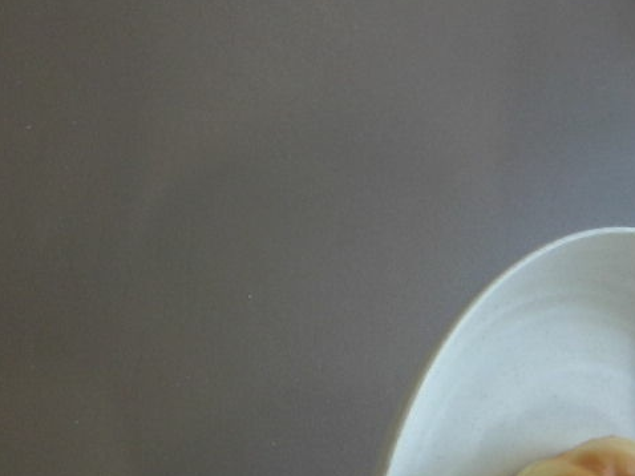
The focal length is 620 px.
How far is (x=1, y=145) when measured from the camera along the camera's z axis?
0.234 metres

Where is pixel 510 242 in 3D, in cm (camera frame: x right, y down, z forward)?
(10.5, 0.3, 33.6)

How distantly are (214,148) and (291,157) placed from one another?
0.120 feet

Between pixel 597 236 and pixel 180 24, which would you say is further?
pixel 180 24

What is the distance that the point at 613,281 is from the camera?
20.0 cm

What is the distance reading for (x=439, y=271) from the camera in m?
0.313

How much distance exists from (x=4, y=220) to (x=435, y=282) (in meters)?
0.196

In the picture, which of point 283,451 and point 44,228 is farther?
point 283,451

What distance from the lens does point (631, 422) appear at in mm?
207

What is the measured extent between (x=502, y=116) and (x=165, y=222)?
19.7 cm

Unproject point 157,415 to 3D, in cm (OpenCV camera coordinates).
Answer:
(-6.4, 7.1, 24.6)

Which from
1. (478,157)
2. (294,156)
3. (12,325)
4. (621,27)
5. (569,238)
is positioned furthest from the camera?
(621,27)

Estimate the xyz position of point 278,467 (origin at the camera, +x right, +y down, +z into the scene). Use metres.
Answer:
(-0.017, 0.100, 0.265)

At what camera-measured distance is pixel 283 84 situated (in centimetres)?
28.9

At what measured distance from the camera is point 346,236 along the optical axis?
29.3 cm

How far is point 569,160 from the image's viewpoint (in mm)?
363

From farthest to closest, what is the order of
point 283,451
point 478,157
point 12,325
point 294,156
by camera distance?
point 478,157 > point 294,156 > point 283,451 > point 12,325

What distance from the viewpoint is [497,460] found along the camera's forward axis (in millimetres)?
182

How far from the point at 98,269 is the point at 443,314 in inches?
6.56

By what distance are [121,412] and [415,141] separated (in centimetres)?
18.9

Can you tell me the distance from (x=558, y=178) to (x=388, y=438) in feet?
0.588

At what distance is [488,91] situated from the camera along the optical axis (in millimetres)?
342

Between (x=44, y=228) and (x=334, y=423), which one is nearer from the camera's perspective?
(x=44, y=228)
